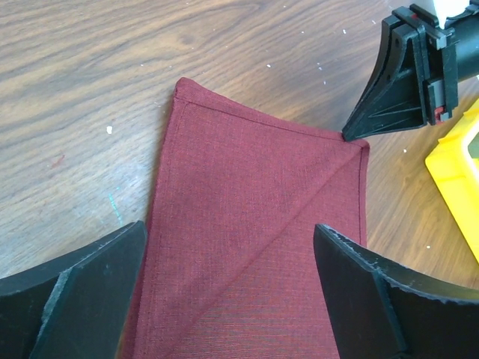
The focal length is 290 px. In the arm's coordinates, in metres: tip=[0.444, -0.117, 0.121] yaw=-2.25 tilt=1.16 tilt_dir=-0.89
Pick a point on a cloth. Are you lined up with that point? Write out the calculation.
Cloth: at (228, 287)
Where the gripper would land, going straight down: (177, 242)
Gap right in the picture ≈ 0.048 m
Gap up in the picture ≈ -0.037 m
Picture right, in the arm's axes = (cos(yaw), sin(yaw)) = (cos(-2.25), sin(-2.25)) = (-0.628, -0.778)
Picture up, in the arm's axes = (-sin(yaw), cos(yaw)) = (0.778, -0.628)
Move = gap right × picture right + gap up × picture up = 0.048 × (-0.628, -0.778) + (-0.037) × (0.778, -0.628) = (-0.059, -0.014) m
Target = tip + move = (0.444, -0.117) + (-0.059, -0.014) = (0.385, -0.131) m
Length of the move = √((-0.059)² + (-0.014)²) = 0.061 m
Lined up (within 0.02 m)? 0.061 ≥ 0.02, so no
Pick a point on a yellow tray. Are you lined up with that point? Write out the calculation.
Yellow tray: at (453, 168)
Where the gripper would land, going straight down: (177, 242)
Gap right in the picture ≈ 0.382 m
Gap up in the picture ≈ 0.111 m
Picture right, in the arm's axes = (cos(yaw), sin(yaw)) = (cos(-2.25), sin(-2.25)) = (-0.628, -0.778)
Picture up, in the arm's axes = (-sin(yaw), cos(yaw)) = (0.778, -0.628)
Move = gap right × picture right + gap up × picture up = 0.382 × (-0.628, -0.778) + 0.111 × (0.778, -0.628) = (-0.154, -0.367) m
Target = tip + move = (0.444, -0.117) + (-0.154, -0.367) = (0.290, -0.484) m
Length of the move = √((-0.154)² + (-0.367)²) = 0.398 m
Lined up (within 0.02 m)? 0.398 ≥ 0.02, so no
